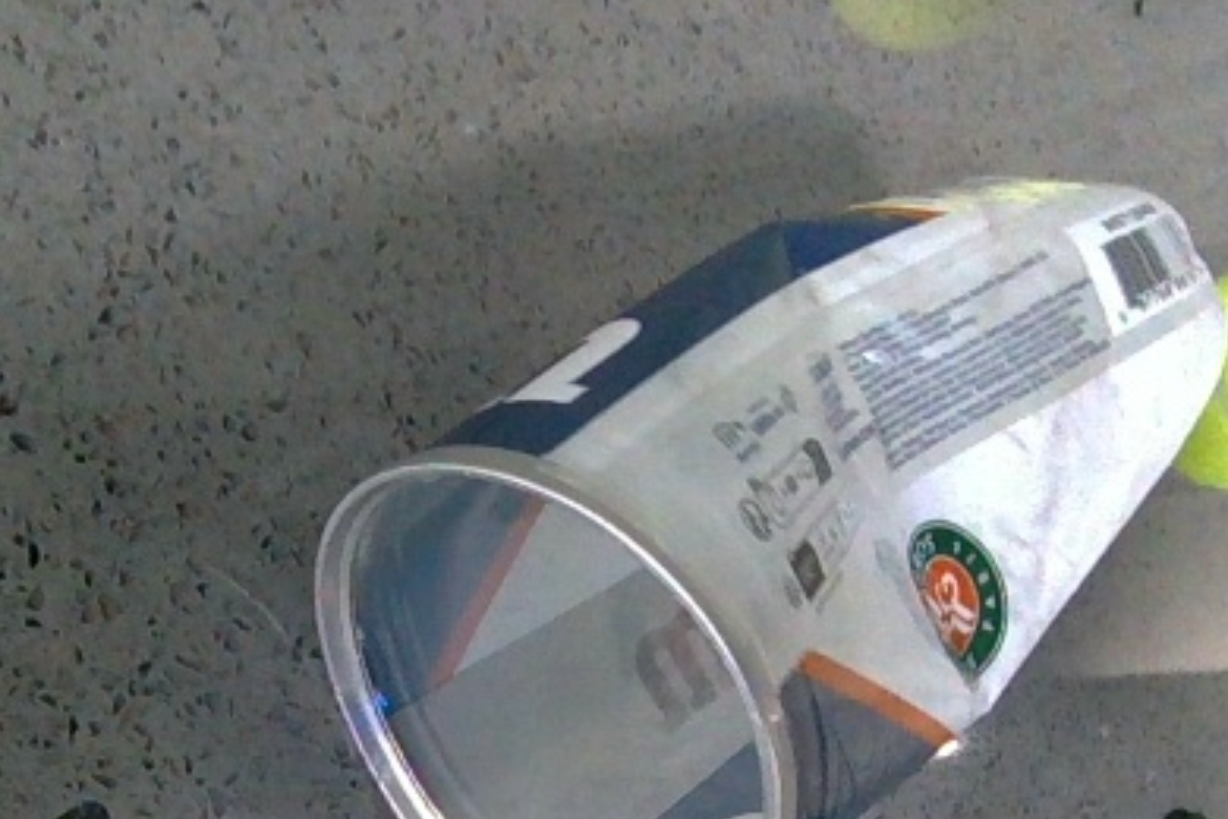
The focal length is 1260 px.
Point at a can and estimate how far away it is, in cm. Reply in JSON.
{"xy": [716, 578], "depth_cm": 14.5}
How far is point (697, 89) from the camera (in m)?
0.270
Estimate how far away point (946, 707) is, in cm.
17.8
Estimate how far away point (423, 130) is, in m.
0.218
